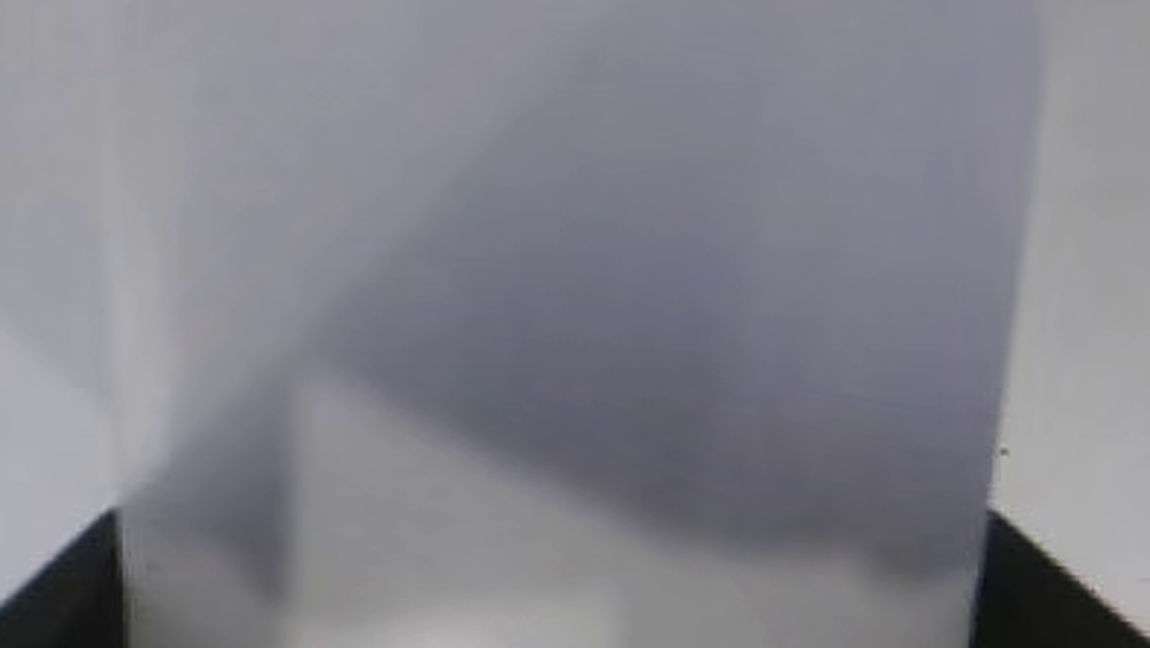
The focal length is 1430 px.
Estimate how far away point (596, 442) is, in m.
0.101
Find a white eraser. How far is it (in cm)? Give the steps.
Position in the image: (558, 375)
Endpoints: (153, 426), (997, 432)
Span in the image = sqrt((997 - 153)^2 + (432 - 426)^2) = 844 px
True span: about 6.0 cm
Depth = focal length * true span / span in the image = 1430 * 6.0 / 844 = 10.2 cm
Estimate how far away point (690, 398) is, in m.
0.100
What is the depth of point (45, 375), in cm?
19.9
